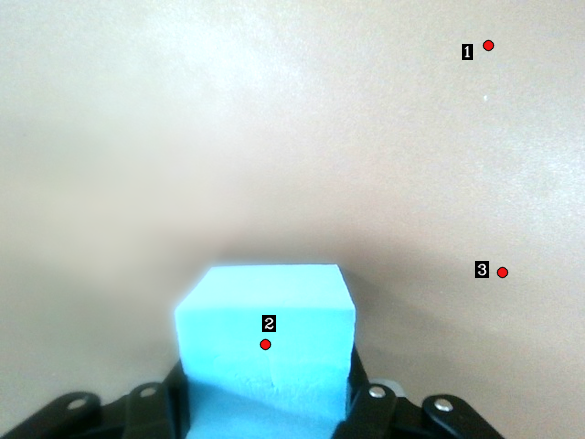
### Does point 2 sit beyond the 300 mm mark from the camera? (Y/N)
N.

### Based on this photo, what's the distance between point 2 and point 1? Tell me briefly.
Straight line: 157 mm.

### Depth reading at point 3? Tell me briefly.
About 174 mm from the camera.

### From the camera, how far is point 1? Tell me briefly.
It's about 155 mm away.

